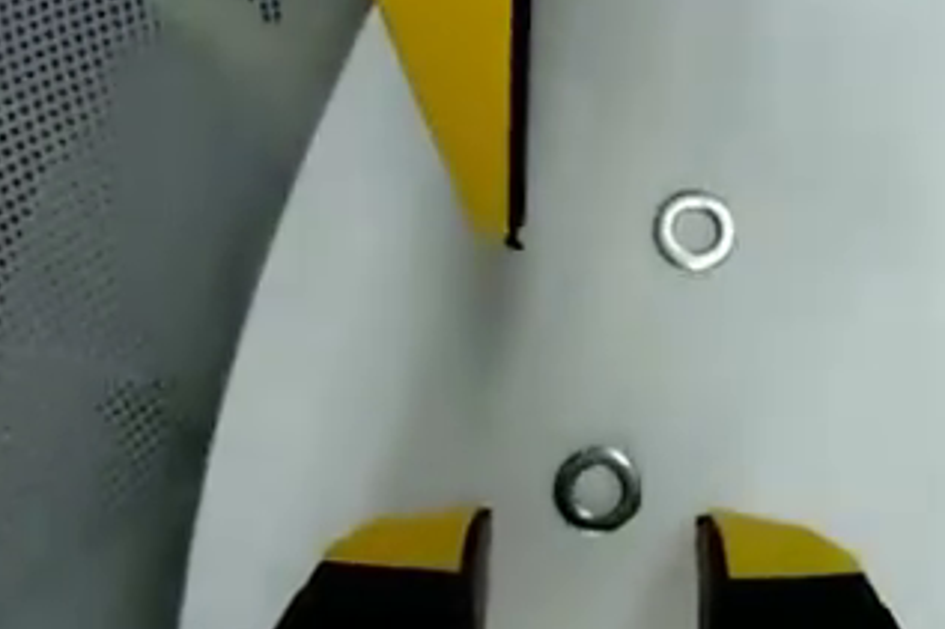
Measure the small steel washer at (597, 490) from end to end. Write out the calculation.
Actual size ~ 1.9 cm
Edge pixels: (552, 490), (639, 490)
Size in the image = 639 - 552 = 87 px
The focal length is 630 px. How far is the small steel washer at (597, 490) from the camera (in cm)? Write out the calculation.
Distance = focal length * actual size / size in the image = 630 * 1.9 / 87 = 13.8 cm
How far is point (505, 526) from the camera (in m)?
0.129
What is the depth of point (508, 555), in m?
0.127
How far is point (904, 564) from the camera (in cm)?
11.7
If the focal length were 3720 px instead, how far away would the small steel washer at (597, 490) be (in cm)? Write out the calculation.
Distance = focal length * actual size / size in the image = 3720 * 1.9 / 87 = 81.2 cm
